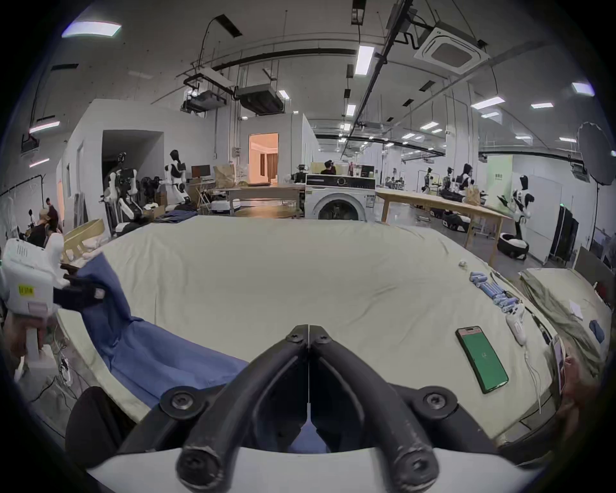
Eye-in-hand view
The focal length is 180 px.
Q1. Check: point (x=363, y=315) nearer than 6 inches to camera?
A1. No

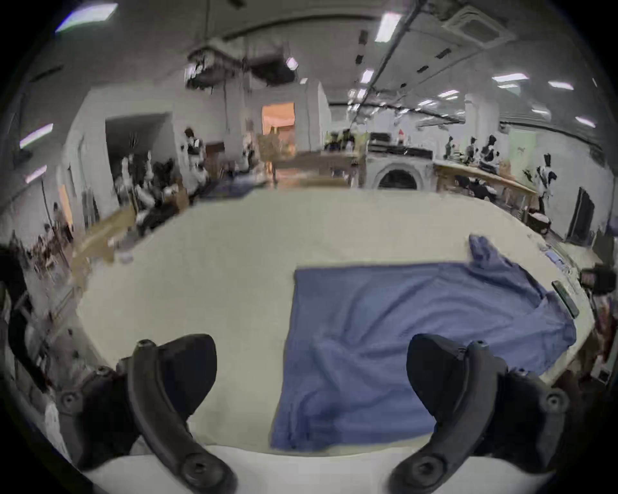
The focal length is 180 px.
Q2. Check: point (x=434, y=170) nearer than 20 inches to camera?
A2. No

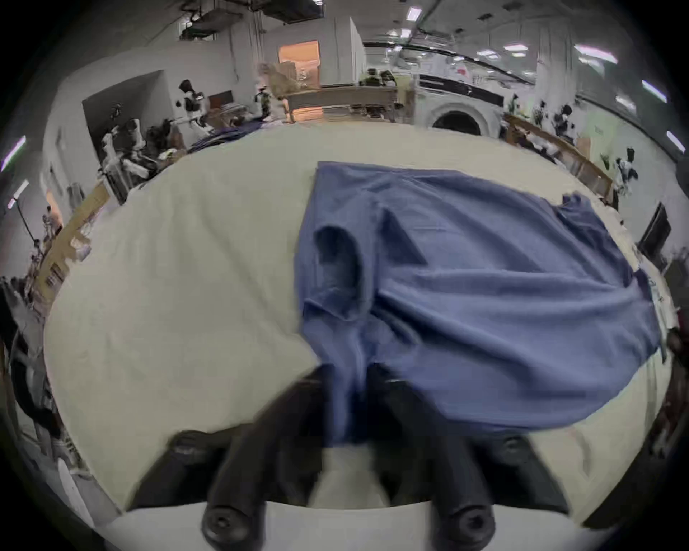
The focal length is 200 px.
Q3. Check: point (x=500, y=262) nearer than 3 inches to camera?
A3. No

